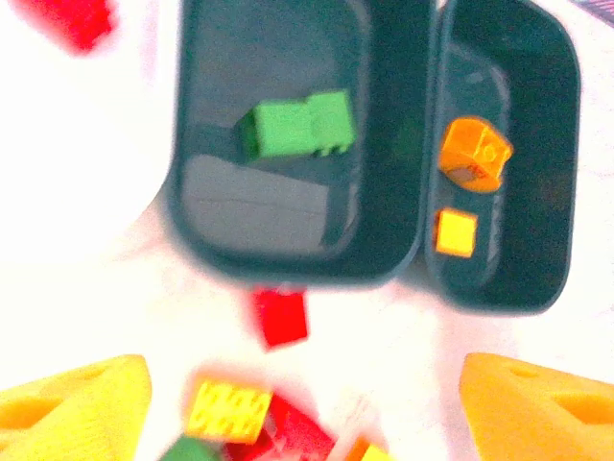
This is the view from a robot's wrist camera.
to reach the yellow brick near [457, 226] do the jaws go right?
Yes.

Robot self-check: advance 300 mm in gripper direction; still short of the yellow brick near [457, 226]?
No.

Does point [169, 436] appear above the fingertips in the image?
No.

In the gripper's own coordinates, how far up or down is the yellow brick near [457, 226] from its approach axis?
Down 54 mm.

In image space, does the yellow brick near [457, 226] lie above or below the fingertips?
Above.

